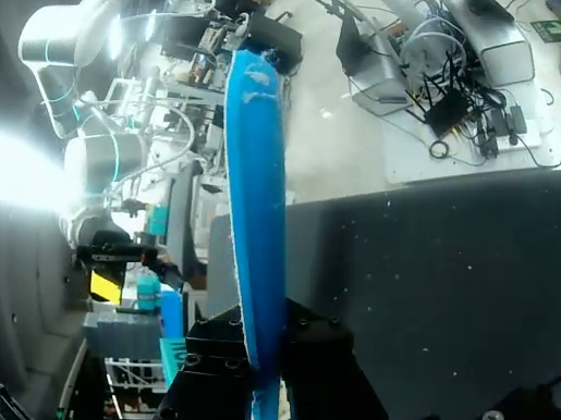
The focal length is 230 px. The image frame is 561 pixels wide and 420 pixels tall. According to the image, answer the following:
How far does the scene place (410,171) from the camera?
0.812 metres

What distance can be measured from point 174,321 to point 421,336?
1463 millimetres

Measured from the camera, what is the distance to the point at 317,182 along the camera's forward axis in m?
1.427

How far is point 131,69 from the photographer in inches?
158.55

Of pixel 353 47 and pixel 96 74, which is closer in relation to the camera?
pixel 353 47

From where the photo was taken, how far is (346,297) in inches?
9.03

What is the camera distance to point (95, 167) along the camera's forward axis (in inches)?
11.92

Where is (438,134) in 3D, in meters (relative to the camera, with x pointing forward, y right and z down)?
(0.683, 0.596, -0.286)

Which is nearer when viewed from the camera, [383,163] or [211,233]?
[211,233]

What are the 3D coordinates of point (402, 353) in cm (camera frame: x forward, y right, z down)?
(15.8, 11.3, 12.8)

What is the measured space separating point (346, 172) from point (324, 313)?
1.069m

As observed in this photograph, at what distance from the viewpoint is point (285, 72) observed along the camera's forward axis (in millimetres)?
1911

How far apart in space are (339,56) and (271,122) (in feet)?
2.758

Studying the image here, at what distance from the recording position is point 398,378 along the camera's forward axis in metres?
0.151

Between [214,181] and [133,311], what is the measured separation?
1342mm

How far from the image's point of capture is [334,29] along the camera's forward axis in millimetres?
1399

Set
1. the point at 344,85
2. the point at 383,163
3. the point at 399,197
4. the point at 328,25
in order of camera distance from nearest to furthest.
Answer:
the point at 399,197
the point at 383,163
the point at 344,85
the point at 328,25

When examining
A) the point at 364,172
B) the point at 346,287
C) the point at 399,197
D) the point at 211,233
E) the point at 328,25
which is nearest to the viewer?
the point at 399,197

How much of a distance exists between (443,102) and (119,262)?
1.028m

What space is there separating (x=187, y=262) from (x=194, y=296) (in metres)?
0.224

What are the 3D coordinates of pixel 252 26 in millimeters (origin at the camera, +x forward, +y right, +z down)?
(1490, -212, -1566)

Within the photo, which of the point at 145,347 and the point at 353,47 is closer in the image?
the point at 353,47

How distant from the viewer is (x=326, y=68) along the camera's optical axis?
1.470 meters
